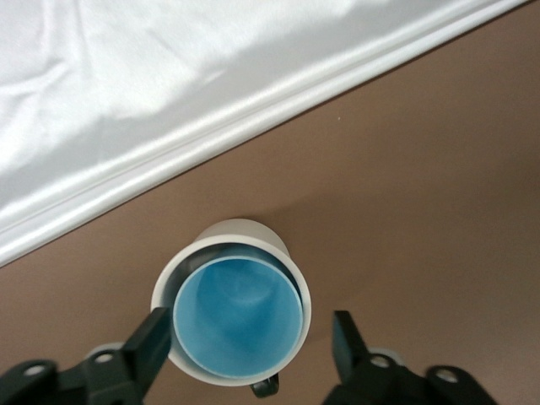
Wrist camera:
Up or down, going by the wrist camera, to point the end effector at the white cloth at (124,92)? -> up
Identify whether the white cloth is left or right of the gripper in the image. -> left
Along the gripper's pointing direction, would the white cloth lie beyond a 200mm advance? (Y/N) -> N
